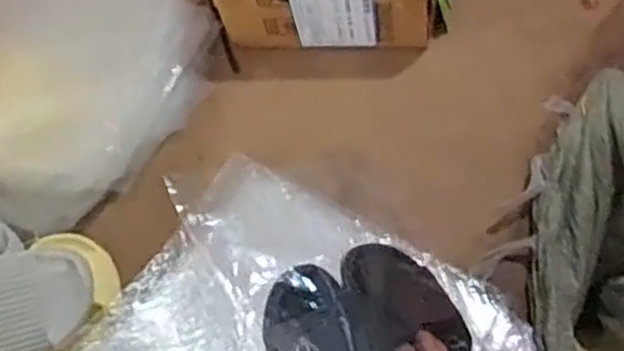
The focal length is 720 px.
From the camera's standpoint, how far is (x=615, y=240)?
2.793 ft

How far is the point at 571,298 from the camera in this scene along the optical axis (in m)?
0.804

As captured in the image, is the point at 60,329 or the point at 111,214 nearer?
the point at 60,329

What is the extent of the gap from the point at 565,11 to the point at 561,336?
41.4cm

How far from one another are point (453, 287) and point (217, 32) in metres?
0.490

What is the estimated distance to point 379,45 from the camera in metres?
0.988

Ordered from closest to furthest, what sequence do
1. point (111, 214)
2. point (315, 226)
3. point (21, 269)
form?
point (21, 269)
point (315, 226)
point (111, 214)

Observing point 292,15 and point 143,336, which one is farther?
point 292,15

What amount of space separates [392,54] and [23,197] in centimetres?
49.4

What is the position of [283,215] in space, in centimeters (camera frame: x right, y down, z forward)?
(-2.9, 4.5, 84.9)

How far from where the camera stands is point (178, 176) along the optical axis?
3.094 ft

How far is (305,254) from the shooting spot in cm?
83.2

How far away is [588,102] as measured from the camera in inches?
33.88

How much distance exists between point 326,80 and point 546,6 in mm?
316

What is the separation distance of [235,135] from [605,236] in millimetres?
498

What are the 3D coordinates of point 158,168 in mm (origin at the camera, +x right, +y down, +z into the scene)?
(-189, -11, 941)

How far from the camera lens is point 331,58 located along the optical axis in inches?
39.40

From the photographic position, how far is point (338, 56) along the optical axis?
998 mm

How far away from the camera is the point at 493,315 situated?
2.516ft

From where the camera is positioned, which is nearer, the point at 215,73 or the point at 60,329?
the point at 60,329

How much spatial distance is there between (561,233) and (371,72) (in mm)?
343

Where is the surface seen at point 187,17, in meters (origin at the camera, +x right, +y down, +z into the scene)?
(-0.172, -0.224, 1.033)

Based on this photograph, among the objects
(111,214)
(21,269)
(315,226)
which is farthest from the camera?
(111,214)
